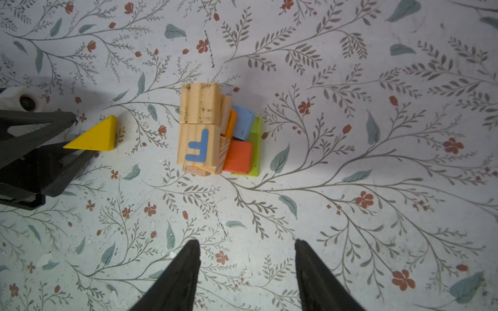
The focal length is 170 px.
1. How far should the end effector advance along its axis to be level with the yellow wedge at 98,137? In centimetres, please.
Around 14.2 cm.
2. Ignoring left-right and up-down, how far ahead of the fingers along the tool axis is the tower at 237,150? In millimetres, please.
Around 90 mm.
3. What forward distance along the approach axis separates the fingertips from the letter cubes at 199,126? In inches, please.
Around 2.5 in.
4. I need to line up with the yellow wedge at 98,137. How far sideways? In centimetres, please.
18.4 cm to the left.
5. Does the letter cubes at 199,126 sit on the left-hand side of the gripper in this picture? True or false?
True.
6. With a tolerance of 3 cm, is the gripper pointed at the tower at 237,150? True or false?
True.
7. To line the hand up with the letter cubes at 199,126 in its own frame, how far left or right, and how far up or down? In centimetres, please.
3.5 cm to the left, 4.4 cm up.
